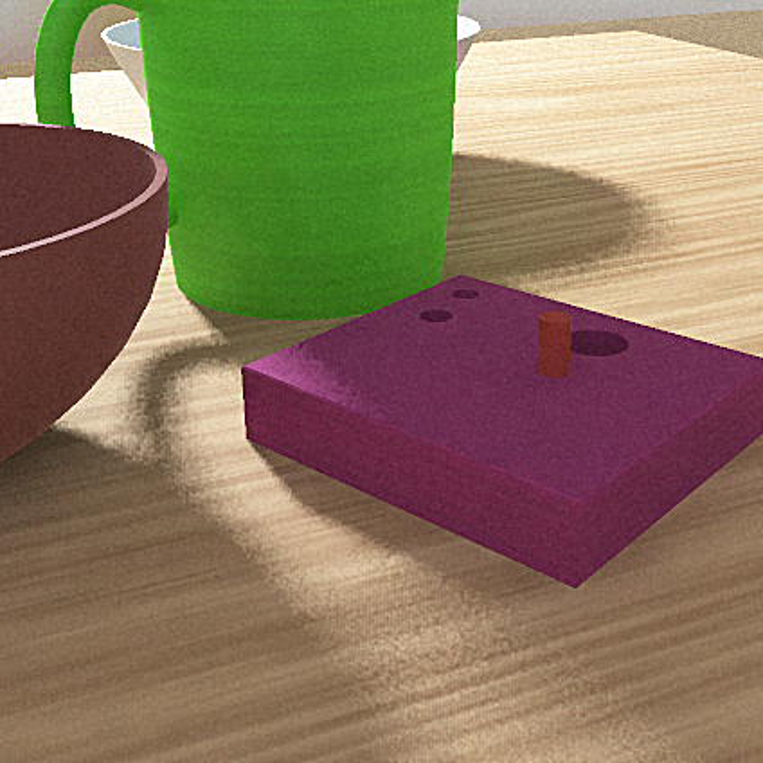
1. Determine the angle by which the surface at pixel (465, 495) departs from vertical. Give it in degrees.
0
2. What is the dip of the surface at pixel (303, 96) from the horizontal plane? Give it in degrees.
89
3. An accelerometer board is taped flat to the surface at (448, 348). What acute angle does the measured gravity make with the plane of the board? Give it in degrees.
90
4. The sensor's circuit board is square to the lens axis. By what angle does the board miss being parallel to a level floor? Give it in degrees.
65
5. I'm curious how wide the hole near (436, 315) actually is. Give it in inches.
0.3
